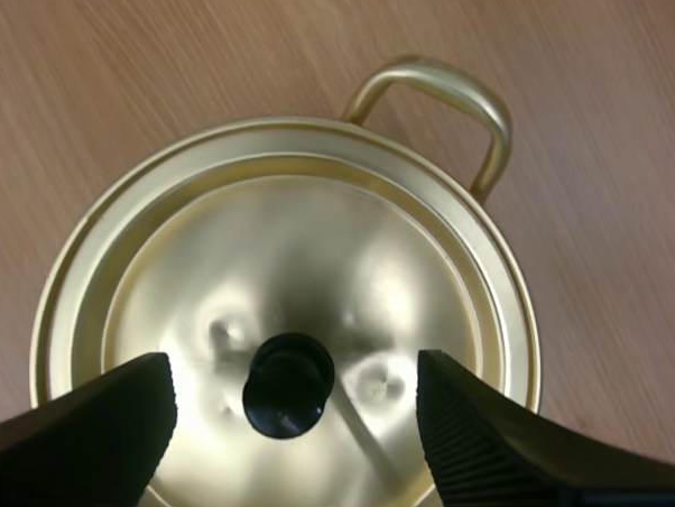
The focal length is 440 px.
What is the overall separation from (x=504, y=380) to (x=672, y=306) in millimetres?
132

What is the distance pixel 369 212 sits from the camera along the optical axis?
0.508 feet

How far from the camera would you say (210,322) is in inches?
6.05

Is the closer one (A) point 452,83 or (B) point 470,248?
(A) point 452,83

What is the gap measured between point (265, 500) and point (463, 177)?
166mm

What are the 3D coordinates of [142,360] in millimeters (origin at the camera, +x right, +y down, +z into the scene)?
(-47, 26, 105)

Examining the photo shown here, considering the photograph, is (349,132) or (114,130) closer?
(349,132)

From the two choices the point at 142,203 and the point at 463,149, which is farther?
the point at 463,149

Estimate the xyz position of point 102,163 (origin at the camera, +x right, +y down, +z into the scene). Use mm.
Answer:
(-118, -46, 220)

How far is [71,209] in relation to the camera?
221 millimetres

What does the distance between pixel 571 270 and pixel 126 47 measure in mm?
250

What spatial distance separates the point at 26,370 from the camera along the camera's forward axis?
0.223 metres

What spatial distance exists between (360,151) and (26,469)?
4.67 inches

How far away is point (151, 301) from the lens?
15.8 centimetres

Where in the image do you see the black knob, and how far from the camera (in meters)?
(287, 383), 0.124 meters

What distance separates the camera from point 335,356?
0.493 feet

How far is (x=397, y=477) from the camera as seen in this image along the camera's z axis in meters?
0.152

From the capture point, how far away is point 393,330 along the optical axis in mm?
152
